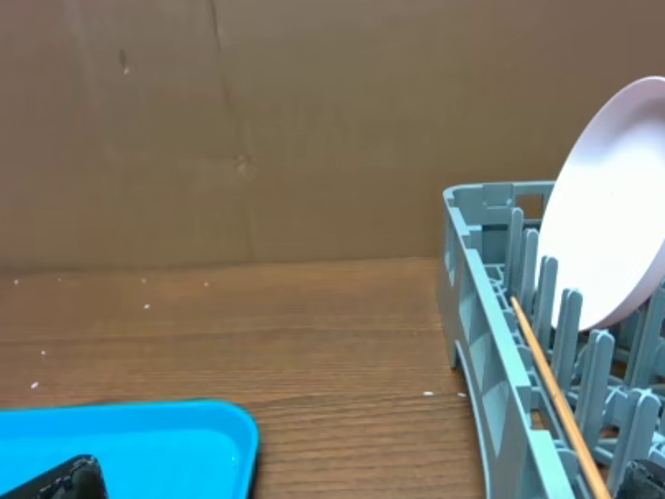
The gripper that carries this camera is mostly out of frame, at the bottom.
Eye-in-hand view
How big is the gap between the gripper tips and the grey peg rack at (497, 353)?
The gap is 19.9 centimetres.
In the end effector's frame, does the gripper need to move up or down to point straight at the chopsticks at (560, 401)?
It's down.
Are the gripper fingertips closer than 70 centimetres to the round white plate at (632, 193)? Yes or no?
yes
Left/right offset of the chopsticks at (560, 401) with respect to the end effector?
That's 12.7 centimetres right.
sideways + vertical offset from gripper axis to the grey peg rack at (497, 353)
You'd move 7.2 centimetres right and 7.5 centimetres down.
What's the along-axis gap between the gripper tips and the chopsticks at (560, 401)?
Close to 21.0 centimetres.
